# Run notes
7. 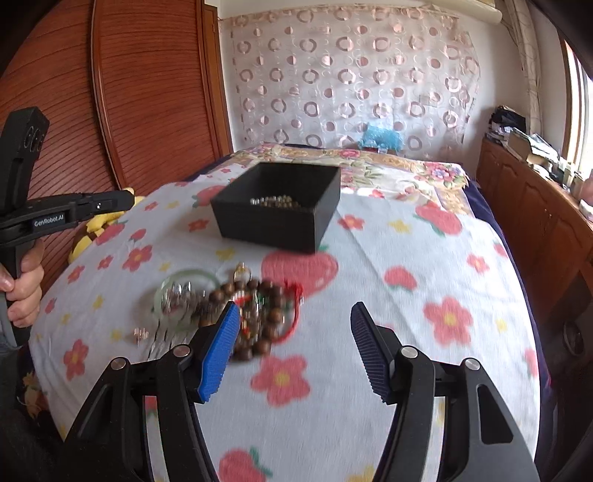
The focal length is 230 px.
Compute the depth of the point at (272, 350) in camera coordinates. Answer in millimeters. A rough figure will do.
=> About 167 mm
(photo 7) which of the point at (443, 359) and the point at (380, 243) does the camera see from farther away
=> The point at (380, 243)
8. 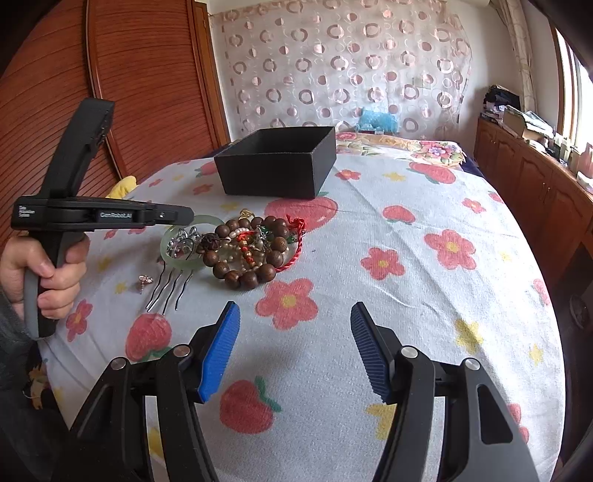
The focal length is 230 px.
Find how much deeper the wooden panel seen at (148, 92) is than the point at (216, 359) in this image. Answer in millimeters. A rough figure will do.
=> About 646 mm
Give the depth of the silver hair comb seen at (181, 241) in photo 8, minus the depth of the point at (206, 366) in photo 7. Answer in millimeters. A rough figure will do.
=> 146 mm
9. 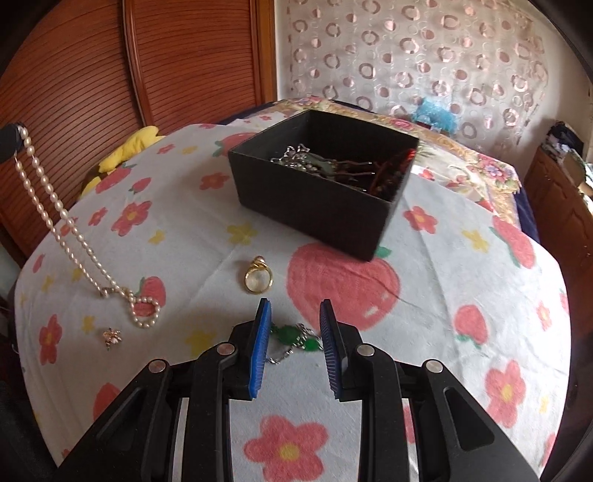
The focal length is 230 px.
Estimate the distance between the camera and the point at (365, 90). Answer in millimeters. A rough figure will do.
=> About 1528 mm
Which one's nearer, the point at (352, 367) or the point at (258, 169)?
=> The point at (352, 367)
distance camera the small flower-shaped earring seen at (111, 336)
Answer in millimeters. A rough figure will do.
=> About 116 mm
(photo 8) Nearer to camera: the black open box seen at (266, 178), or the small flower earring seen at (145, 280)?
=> The small flower earring
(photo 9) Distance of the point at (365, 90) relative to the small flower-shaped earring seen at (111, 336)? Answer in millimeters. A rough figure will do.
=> About 2139 mm
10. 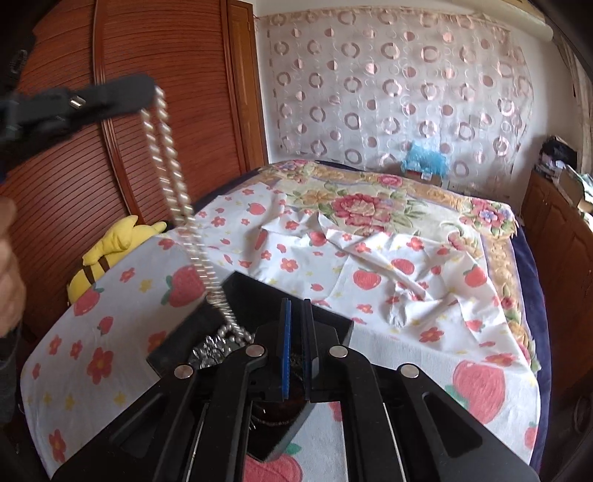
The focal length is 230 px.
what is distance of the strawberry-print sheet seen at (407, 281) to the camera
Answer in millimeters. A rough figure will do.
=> About 573 mm
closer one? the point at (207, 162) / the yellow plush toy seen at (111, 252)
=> The yellow plush toy seen at (111, 252)
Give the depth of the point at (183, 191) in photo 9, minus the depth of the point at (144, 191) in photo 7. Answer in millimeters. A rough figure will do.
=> -642 mm
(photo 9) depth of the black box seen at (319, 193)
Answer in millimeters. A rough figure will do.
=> About 140 mm
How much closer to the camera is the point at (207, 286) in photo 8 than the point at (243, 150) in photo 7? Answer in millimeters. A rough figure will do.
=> 1190 mm
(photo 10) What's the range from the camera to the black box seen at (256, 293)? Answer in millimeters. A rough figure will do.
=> About 216 mm
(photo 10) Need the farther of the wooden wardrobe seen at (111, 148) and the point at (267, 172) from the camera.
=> The point at (267, 172)
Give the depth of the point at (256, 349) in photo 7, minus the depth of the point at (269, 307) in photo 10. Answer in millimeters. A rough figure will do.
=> -54 mm
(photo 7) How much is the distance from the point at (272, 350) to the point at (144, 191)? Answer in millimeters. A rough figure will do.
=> About 1039 mm
